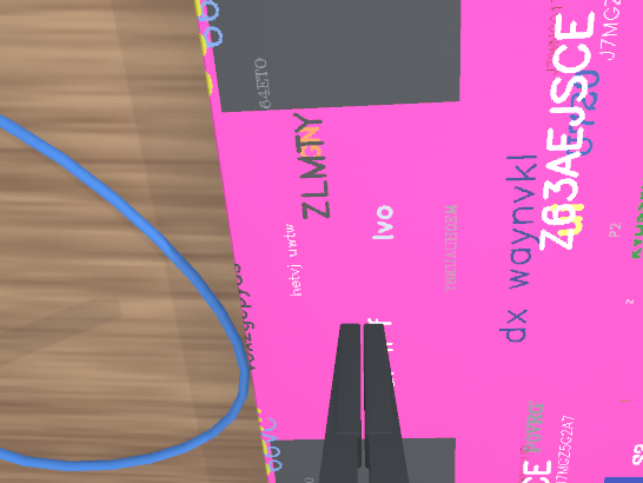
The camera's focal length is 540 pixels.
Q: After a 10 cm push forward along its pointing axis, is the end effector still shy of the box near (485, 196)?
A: No
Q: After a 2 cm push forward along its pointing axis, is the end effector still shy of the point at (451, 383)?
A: Yes
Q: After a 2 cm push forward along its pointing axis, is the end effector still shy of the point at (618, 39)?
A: Yes
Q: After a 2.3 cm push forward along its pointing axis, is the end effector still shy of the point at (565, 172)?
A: Yes
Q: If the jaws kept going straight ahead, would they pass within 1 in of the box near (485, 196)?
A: No
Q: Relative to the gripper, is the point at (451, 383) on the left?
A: No
